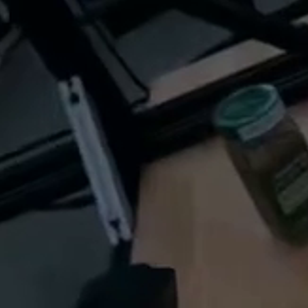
Compare the depth of the green-lidded jar at [276, 161] and the spot at pixel [184, 278]. Which is farther? -> spot at pixel [184, 278]
Compare the depth of the spot at pixel [152, 169] and the spot at pixel [240, 239]. Which is farther? -> spot at pixel [152, 169]
Compare the depth of the spot at pixel [252, 214] and the spot at pixel [261, 306]. Which is farther? -> spot at pixel [252, 214]
Compare the depth of the spot at pixel [85, 190] and the spot at pixel [263, 284]. Which is farther? -> spot at pixel [85, 190]
